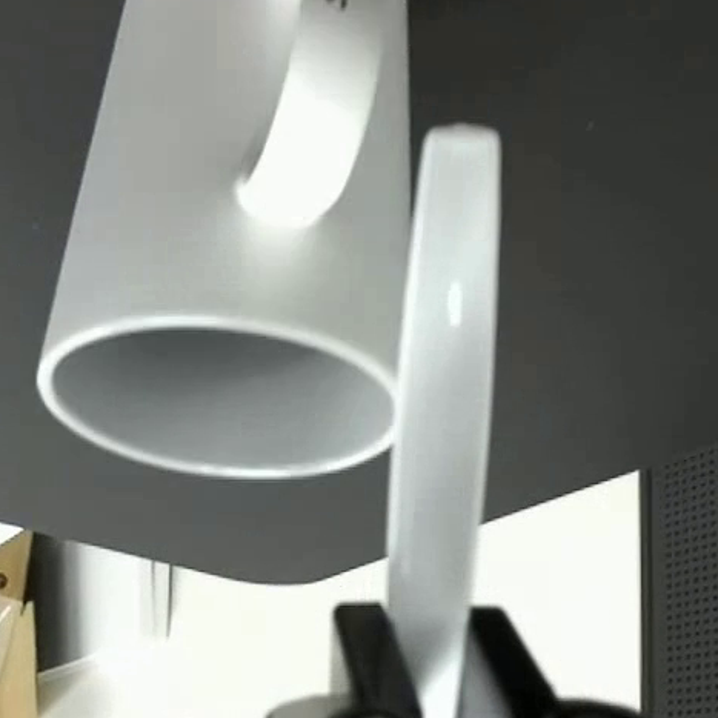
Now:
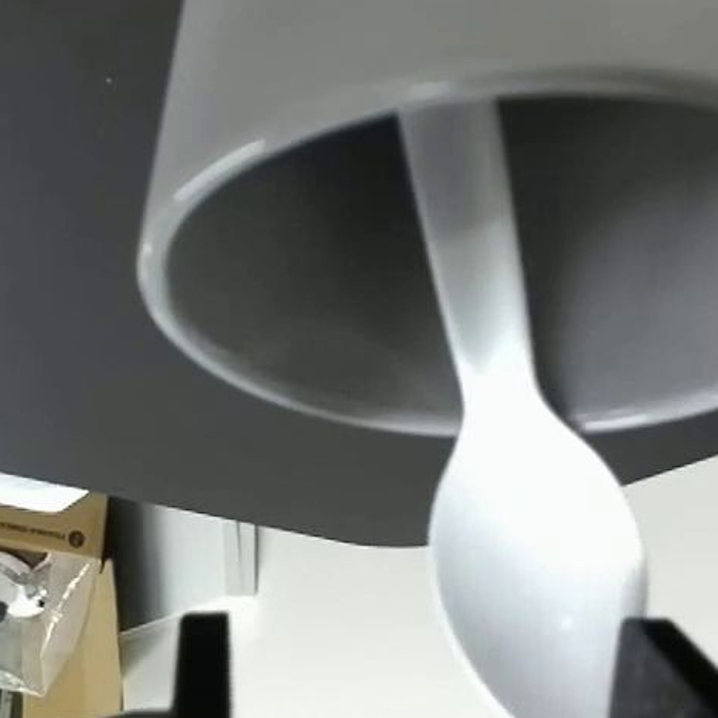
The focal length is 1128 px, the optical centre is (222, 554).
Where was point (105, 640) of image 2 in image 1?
[23, 680]
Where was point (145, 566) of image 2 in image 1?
[64, 611]
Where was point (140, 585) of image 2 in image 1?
[59, 627]
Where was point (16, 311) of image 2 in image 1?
out of view
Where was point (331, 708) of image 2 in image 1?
out of view
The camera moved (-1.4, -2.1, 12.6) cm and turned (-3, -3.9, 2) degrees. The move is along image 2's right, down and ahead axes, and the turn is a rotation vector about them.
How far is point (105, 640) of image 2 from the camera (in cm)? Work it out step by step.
Match in image 1: (23, 680)
Lens distortion: small
With the camera's turn undone = (23, 680) rotated by (3, 3.9, -2) degrees = (105, 625)
Disparity in y = 625 - 640 = -15 px
Pixels from centre = 625 - 554 = 71 px
Depth = (focal length × move down - pixels from centre × move ahead) / disparity = (1128 × (-2.1) - 71 × 12.6) / (-15) = (-2368.8 - 894.6) / (-15) = -3263.4 / (-15) = 217.6 cm
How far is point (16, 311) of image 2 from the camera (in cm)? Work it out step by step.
Match in image 1: out of view, so can't triangulate
Estimated depth ≈ 44.1 cm
